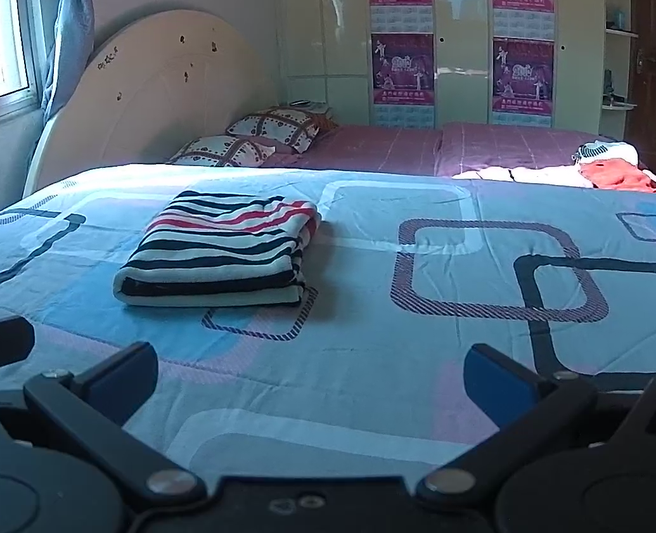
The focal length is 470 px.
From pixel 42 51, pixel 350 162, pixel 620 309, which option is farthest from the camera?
pixel 350 162

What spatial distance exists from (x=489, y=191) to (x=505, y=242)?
7.51 inches

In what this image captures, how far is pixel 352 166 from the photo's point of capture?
6.199 ft

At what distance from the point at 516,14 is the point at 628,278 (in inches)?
101.15

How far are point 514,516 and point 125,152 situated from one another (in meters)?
1.704

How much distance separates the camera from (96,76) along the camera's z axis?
4.306ft

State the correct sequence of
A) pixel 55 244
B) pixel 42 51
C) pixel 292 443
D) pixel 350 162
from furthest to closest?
pixel 350 162, pixel 42 51, pixel 55 244, pixel 292 443

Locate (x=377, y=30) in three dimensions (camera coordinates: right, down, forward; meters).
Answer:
(0.318, -1.466, 2.681)

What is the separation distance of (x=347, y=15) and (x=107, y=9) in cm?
170.9

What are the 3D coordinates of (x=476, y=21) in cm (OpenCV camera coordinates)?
(92.0, -147.8, 251.4)

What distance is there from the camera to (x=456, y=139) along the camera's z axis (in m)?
2.043

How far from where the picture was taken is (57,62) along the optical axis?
1132 mm

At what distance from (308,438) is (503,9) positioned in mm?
2886

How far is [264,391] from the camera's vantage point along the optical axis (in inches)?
15.84

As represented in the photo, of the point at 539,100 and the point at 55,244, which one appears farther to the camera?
the point at 539,100

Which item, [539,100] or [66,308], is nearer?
[66,308]

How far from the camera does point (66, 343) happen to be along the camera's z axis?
454 mm

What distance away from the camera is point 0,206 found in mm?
1115

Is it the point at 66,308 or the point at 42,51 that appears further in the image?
the point at 42,51

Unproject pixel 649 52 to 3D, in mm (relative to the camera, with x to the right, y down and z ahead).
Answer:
(2408, -1536, 2639)

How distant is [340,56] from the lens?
281.1cm

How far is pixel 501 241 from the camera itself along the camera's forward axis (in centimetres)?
62.8

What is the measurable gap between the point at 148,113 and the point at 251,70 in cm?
96.8
